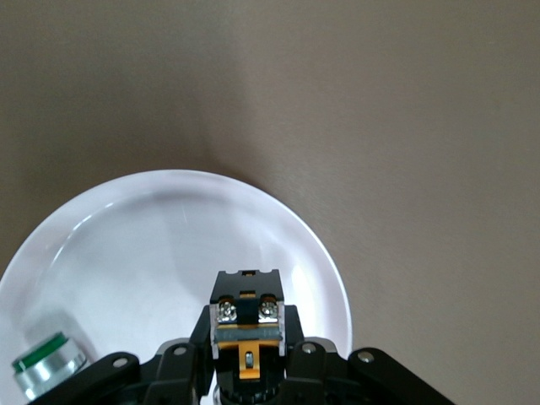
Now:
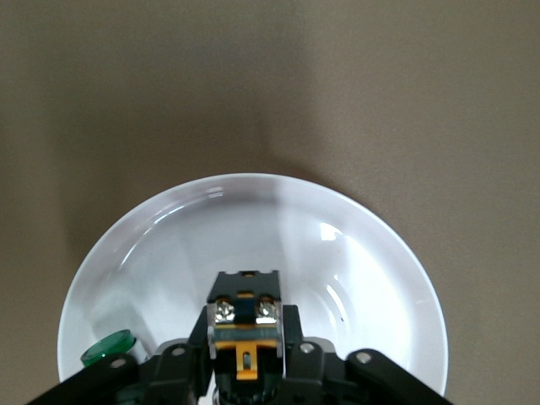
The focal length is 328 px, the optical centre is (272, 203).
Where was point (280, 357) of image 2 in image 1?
moved
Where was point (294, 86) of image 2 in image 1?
[203, 88]
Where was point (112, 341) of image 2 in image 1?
[44, 342]
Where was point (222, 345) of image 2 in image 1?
moved
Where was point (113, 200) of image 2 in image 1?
[39, 206]
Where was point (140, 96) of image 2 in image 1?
[59, 106]
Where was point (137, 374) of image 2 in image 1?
on the gripper
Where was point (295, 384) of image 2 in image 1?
on the gripper
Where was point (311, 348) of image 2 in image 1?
on the gripper
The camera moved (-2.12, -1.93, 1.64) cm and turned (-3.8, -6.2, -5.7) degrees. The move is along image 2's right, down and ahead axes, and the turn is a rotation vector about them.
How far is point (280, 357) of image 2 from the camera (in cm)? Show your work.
Same point in image 1: it moved, so can't triangulate
Depth by eye ≈ 12.4 cm
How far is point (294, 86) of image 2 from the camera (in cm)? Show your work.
Same point in image 1: (203, 88)
Lens distortion: small
Corrected for the turn = (203, 88) rotated by (3.8, 6.2, 5.7) degrees = (251, 60)
Disparity in x = 251 − 294 = -43 px
Pixels from centre = 251 − 272 = -21 px
Depth = (focal length × move right − pixels from centre × move ahead) ÷ disparity = (328 × (-2.12) − (-21) × 1.64) ÷ (-43) = (-695.36 − (-34.44)) ÷ (-43) = -660.92 ÷ (-43) = 15.4 cm
